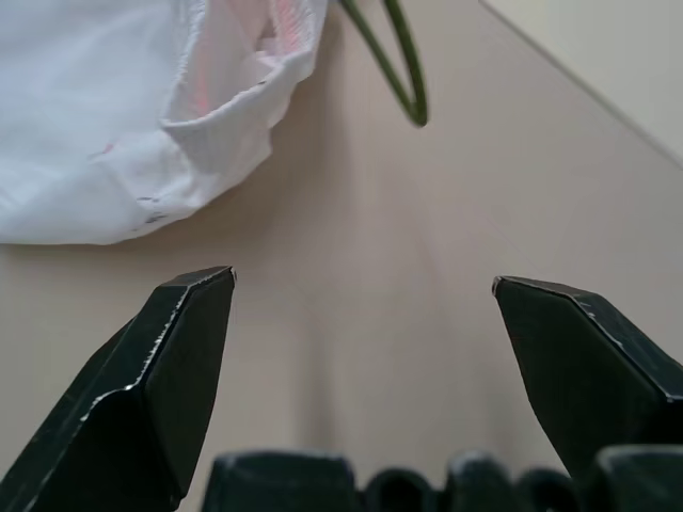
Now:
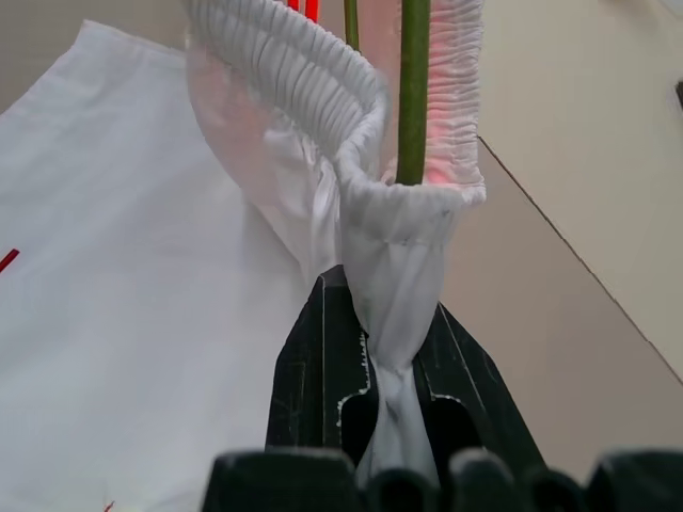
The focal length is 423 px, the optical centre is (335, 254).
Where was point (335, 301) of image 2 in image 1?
on the gripper
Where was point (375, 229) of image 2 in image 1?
moved
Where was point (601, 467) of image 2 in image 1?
on the gripper
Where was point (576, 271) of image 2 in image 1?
[645, 146]
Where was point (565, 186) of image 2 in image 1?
[625, 56]
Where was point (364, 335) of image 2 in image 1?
on the gripper
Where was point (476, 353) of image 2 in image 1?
on the gripper
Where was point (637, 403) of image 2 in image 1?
out of view
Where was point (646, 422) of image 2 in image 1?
out of view
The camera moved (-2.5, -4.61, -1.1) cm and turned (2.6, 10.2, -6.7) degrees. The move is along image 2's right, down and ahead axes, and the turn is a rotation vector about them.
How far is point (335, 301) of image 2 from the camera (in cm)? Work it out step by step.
Same point in image 1: it moves with the camera, so can't triangulate
Estimated depth ≈ 6.9 cm
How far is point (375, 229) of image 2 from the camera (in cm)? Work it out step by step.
Same point in image 1: it moved, so can't triangulate
Estimated depth ≈ 6.0 cm
